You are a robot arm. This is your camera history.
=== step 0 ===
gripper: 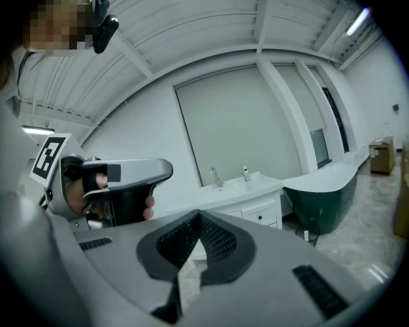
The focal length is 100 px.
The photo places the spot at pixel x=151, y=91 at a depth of 125 centimeters.
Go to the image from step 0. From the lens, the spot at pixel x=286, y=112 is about 107 centimeters away.
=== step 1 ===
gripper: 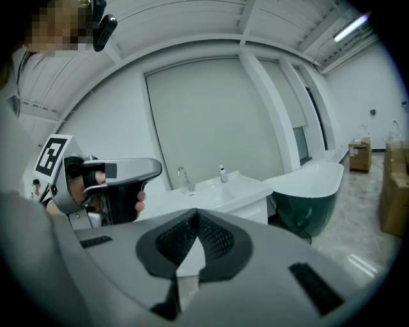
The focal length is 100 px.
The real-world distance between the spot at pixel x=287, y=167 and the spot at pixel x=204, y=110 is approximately 127 centimeters.
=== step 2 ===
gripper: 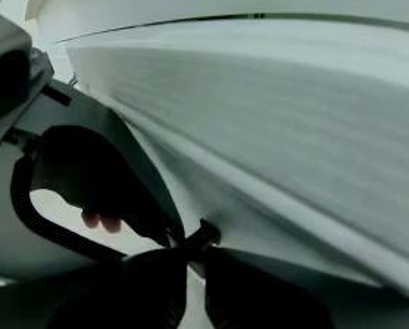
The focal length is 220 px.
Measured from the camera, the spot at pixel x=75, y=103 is 10 centimeters away.
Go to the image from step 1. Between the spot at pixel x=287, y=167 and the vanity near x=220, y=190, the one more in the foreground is the vanity near x=220, y=190.
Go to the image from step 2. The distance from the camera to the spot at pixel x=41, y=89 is 9 centimeters.
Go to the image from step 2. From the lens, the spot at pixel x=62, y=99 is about 10 centimeters away.
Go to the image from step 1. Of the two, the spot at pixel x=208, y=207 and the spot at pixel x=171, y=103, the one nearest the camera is the spot at pixel x=208, y=207.
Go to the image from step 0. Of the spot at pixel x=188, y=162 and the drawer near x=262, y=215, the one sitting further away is the spot at pixel x=188, y=162.
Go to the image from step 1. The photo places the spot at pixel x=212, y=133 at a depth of 103 centimeters.
